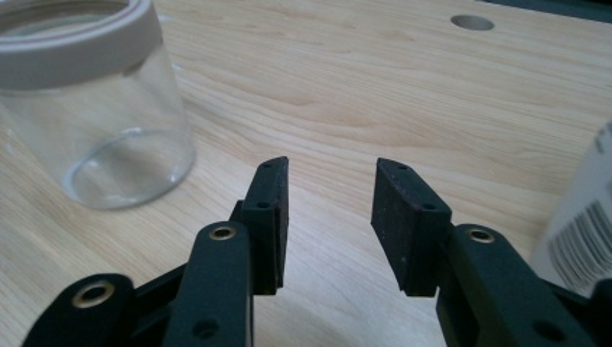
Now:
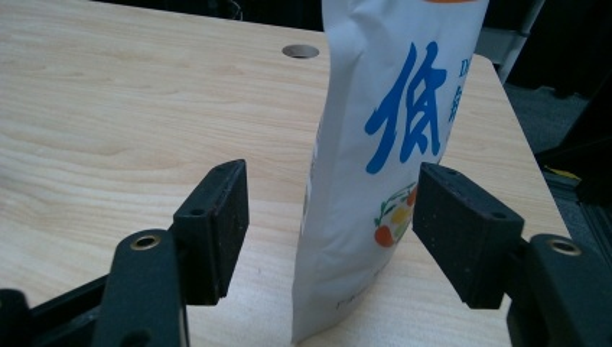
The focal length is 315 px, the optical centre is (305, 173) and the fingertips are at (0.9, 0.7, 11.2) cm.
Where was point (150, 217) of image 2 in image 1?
[354, 173]
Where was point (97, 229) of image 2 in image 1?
[304, 174]
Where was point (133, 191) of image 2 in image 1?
[331, 144]
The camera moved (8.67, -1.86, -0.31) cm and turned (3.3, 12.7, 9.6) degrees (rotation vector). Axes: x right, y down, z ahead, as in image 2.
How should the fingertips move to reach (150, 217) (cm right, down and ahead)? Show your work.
Match in image 1: (354, 173)
Lens distortion: small
Without the rotation = (354, 173) rotated by (-3.3, -12.7, -9.6) degrees = (285, 189)
Shift in x = 285 − 150 = 135 px
Pixels from centre = 285 − 305 = -20 px
Depth = (focal length × move right − pixels from centre × move ahead) / shift = (315 × 8.67 − (-20) × (-0.31)) / 135 = (2731.05 − 6.2) / 135 = 2724.85 / 135 = 20.2 cm
Right of the camera = (x − centre x) × depth / focal length = (150 − 305) × 20.2 / 315 = -9.9 cm
Down from the camera = (y − centre y) × depth / focal length = (217 − 173) × 20.2 / 315 = 2.8 cm
Offset = (right, down, depth) − fingertips = (-9.9, 2.8, 20.2) − (0.9, 0.7, 11.2) = (-10.8, 2.1, 9.0) cm
Between the fingers? no
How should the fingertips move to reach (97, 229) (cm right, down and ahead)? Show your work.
Match in image 1: (304, 174)
Lens distortion: small
Without the rotation = (304, 174) rotated by (-3.3, -12.7, -9.6) degrees = (235, 199)
Shift in x = 235 − 97 = 138 px
Pixels from centre = 235 − 305 = -70 px
Depth = (focal length × move right − pixels from centre × move ahead) / shift = (315 × 8.67 − (-70) × (-0.31)) / 138 = (2731.05 − 21.7) / 138 = 2709.35 / 138 = 19.6 cm
Right of the camera ≈ -13.1 cm
Down from the camera ≈ 3.5 cm
Offset = (right, down, depth) − fingertips = (-13.1, 3.5, 19.6) − (0.9, 0.7, 11.2) = (-14.0, 2.8, 8.4) cm
Between the fingers? no
